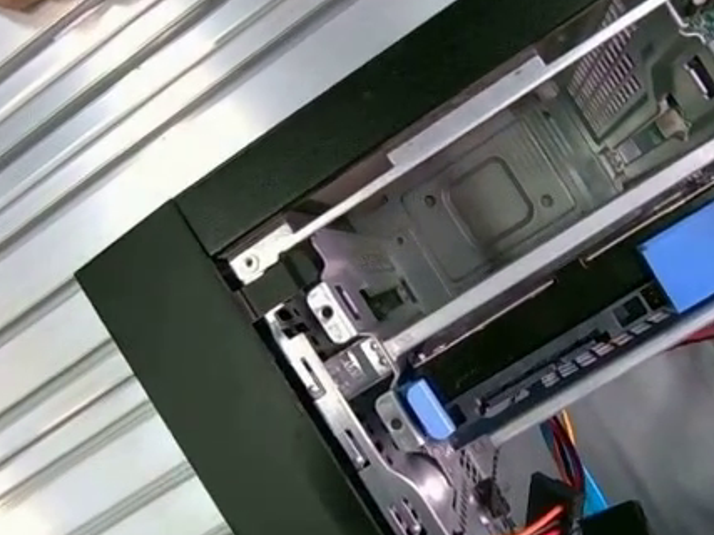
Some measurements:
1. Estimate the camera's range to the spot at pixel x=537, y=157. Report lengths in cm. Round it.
32 cm
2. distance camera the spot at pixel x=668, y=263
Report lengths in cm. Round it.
17 cm
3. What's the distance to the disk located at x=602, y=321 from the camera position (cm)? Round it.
18 cm
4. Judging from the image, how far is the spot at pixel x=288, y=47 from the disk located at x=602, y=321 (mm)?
238 mm
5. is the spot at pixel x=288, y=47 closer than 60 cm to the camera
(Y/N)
Y
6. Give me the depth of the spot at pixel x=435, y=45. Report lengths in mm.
162 mm
